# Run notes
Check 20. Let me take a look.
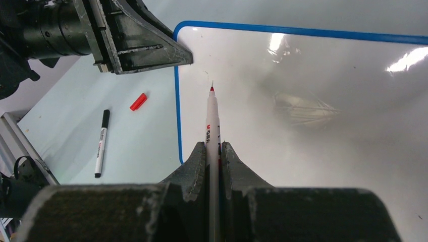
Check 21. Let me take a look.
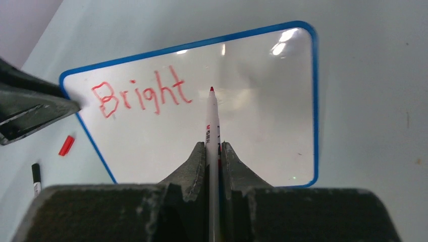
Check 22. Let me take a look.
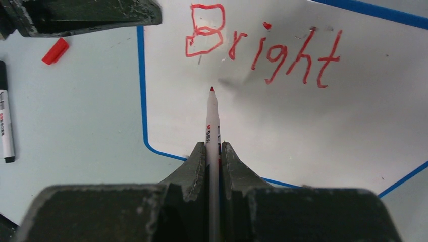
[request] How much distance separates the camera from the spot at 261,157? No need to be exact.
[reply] 24 cm
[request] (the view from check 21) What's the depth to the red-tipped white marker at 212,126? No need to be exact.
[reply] 14 cm
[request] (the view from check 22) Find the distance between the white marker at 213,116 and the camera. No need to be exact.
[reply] 15 cm
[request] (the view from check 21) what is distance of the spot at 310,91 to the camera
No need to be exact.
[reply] 22 cm
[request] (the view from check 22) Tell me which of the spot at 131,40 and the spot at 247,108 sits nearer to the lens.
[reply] the spot at 247,108
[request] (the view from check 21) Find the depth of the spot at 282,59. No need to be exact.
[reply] 21 cm
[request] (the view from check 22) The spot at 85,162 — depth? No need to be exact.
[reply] 29 cm
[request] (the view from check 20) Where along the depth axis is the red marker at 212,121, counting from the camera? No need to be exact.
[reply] 15 cm
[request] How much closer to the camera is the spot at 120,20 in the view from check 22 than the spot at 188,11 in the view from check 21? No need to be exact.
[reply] 34 cm
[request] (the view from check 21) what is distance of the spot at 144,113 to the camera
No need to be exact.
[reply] 26 cm
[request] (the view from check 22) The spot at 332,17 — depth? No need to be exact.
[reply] 14 cm
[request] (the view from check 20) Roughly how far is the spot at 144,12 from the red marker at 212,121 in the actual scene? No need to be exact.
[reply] 18 cm
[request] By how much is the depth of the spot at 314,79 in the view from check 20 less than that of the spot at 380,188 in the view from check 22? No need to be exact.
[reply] 5 cm
